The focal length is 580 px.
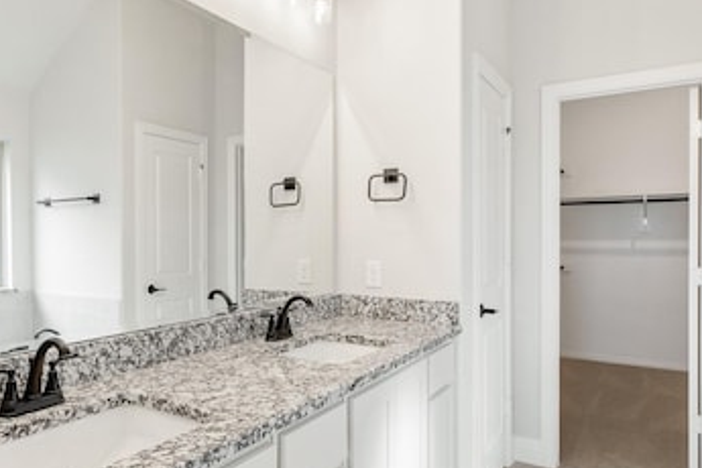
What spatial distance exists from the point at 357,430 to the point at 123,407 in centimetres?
70

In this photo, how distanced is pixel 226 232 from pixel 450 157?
108 centimetres

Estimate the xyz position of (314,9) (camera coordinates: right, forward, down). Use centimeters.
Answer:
(-18, 264, -102)

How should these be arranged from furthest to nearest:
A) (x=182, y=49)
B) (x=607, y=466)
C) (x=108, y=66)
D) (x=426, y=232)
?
(x=607, y=466)
(x=426, y=232)
(x=182, y=49)
(x=108, y=66)

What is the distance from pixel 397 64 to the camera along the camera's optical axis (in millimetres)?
2767

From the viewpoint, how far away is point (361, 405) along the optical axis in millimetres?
1768

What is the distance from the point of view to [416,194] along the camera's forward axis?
8.91 ft

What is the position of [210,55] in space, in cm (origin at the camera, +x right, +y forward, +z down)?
(-51, 202, -64)

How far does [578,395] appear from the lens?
5.03 metres

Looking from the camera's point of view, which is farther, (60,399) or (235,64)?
(235,64)

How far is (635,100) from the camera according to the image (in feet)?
19.6

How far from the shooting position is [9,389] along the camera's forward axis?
1.15 m

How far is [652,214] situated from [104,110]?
5.66 metres

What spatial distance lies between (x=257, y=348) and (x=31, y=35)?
1252 millimetres

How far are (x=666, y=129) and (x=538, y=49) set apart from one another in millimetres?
2950

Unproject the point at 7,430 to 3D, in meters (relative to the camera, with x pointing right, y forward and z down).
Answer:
(-0.70, 1.07, 0.40)

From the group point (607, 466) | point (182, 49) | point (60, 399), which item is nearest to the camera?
point (60, 399)

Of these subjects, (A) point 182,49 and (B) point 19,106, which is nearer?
(B) point 19,106

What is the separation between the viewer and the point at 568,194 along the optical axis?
626 cm

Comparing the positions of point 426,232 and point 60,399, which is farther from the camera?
point 426,232

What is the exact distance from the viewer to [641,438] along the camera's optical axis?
4.05 meters

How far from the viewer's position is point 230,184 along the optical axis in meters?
2.13

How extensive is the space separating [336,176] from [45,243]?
1.71m
